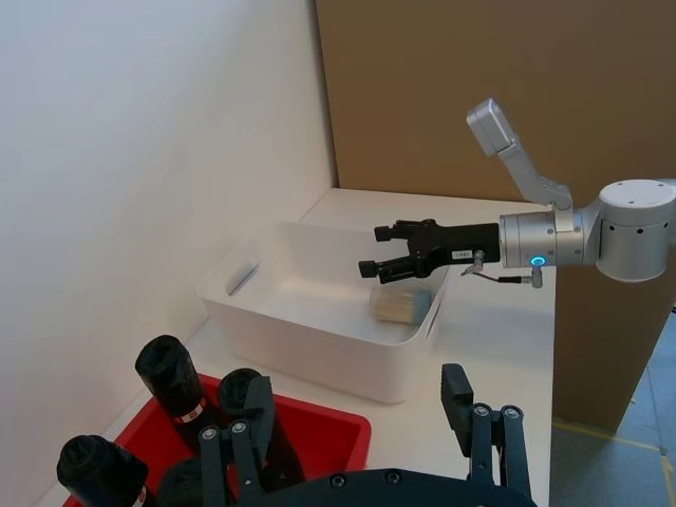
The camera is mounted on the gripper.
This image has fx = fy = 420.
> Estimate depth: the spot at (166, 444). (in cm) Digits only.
45.8
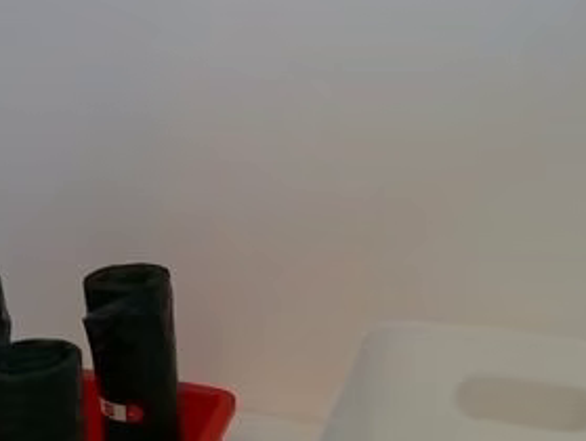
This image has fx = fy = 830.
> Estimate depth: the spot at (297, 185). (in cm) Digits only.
55.7
